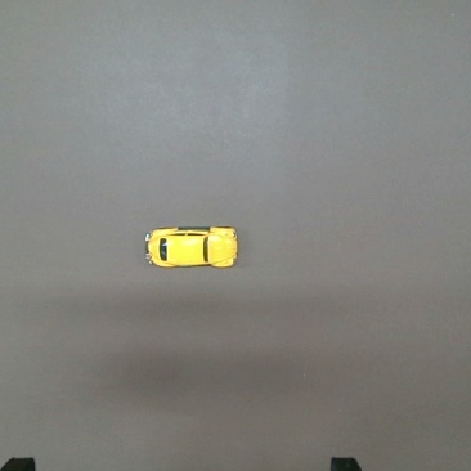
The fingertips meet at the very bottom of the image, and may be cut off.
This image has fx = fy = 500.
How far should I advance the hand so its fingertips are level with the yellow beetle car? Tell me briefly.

Something like 0.416 metres.

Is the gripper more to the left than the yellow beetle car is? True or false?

False.

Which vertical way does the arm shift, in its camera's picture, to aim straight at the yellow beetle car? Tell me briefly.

Move up in the image.

